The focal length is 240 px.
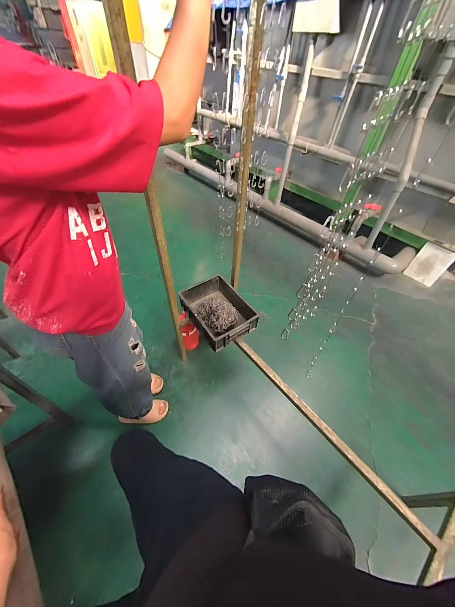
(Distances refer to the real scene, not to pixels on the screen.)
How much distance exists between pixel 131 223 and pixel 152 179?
1554 mm

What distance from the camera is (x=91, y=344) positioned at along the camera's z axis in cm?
62.5

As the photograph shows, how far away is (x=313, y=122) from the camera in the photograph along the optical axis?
2.084m

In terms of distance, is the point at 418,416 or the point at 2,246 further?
the point at 418,416

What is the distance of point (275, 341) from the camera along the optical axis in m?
1.592

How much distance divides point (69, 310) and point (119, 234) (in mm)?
1739

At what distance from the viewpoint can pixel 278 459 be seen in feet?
3.660

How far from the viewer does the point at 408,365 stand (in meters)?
1.519

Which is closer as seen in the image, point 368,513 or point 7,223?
point 7,223

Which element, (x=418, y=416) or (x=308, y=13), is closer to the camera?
(x=418, y=416)

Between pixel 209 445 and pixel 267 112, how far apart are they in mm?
2636

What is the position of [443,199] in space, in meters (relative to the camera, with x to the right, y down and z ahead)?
(1.545, -0.739, 1.732)

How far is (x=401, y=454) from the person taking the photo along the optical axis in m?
1.176

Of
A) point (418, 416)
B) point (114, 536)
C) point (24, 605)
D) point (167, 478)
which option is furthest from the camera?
point (418, 416)

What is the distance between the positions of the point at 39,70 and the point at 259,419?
4.421ft

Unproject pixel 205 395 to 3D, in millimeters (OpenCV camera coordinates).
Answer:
(-119, 493, 1299)

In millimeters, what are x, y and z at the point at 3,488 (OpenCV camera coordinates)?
(-398, 328, 430)

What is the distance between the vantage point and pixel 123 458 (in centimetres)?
61.2

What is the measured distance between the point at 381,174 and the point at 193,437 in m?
2.272

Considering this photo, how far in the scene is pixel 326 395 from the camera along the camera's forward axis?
1.392 meters

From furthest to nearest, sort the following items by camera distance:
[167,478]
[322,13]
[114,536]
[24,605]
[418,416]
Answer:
[322,13]
[418,416]
[114,536]
[167,478]
[24,605]

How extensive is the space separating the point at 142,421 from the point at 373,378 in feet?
4.266

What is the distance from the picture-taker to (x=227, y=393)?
1320 mm
